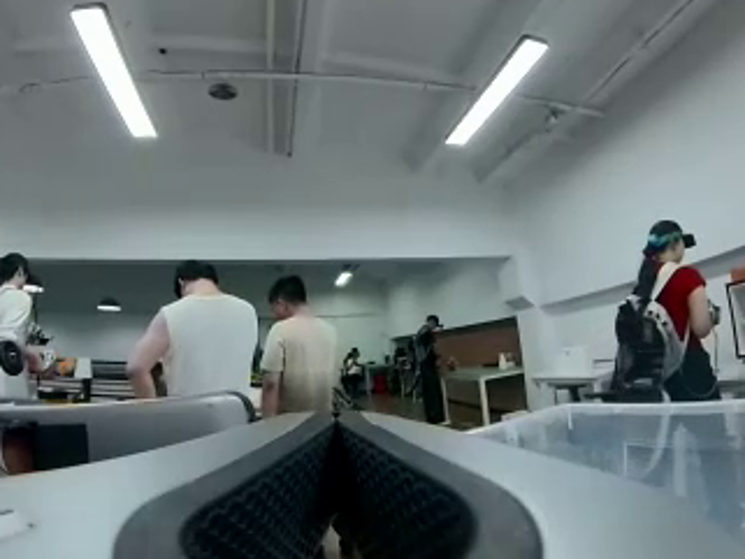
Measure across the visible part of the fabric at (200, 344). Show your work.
True size: about 34.2 cm
Edge pixels: (169, 346), (255, 342)
Apparent size = sqrt((255 - 169)^2 + (346 - 342)^2) = 86 px
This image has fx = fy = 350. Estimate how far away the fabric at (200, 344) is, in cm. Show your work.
Distance from the camera = focal length * true size / apparent size = 350 * 34.2 / 86 = 139.2 cm
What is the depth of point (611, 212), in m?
2.624
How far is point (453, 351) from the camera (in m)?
5.175
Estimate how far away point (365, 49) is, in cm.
253.8
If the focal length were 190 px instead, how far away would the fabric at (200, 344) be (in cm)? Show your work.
Distance from the camera = focal length * true size / apparent size = 190 * 34.2 / 86 = 75.6 cm
